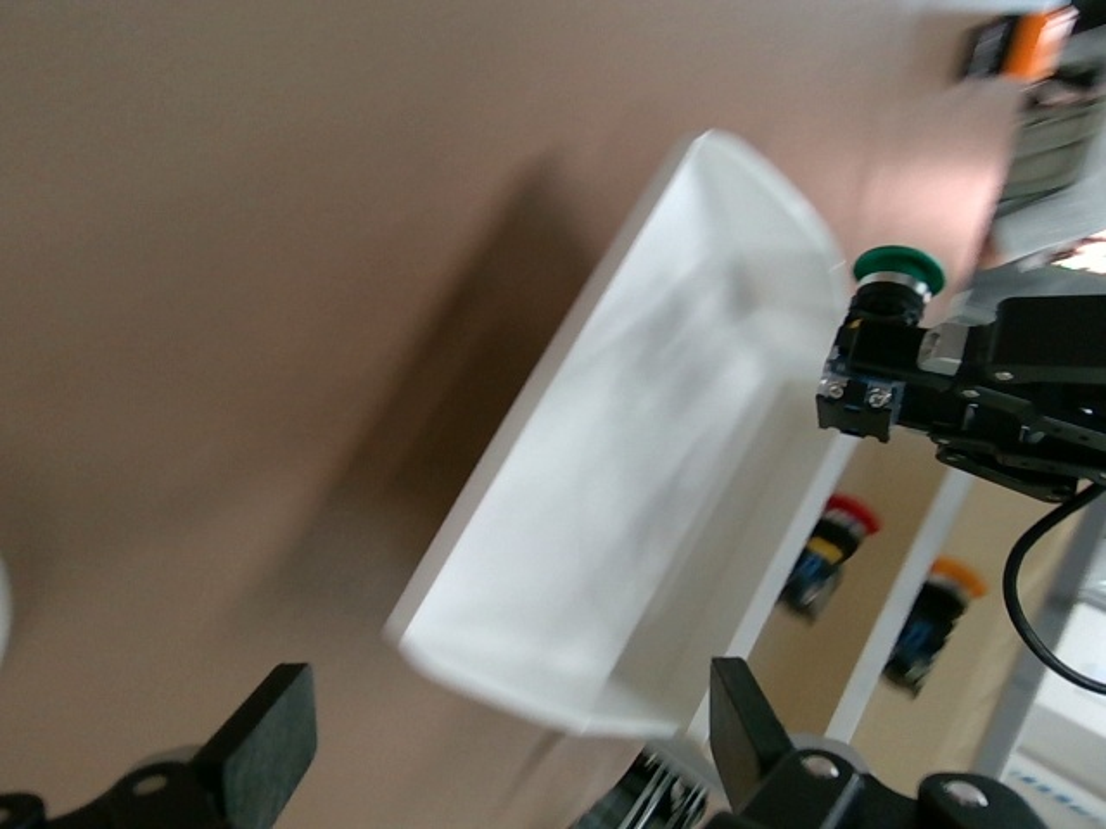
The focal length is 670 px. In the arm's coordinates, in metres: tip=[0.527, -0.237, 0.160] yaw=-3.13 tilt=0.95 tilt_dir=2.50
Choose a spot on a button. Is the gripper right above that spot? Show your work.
Button: pixel (892, 285)
Spot straight below the gripper: (207, 425)
Error right in the picture ≈ 0.286 m
Error up in the picture ≈ 0.006 m
Picture right, in the arm's axes = (cos(yaw), sin(yaw)) = (cos(-3.13), sin(-3.13)) = (-1.000, -0.012)
Picture up, in the arm's axes = (-sin(yaw), cos(yaw)) = (0.012, -1.000)
Move = error right × picture right + error up × picture up = 0.286 × (-1.000, -0.012) + 0.006 × (0.012, -1.000) = (-0.286, -0.009) m
Goal = tip + move = (0.527, -0.237) + (-0.286, -0.009) = (0.241, -0.246) m
Length of the move = √((-0.286)² + (-0.009)²) = 0.286 m
Lined up (within 0.02 m)? 0.286 ≥ 0.02, so no
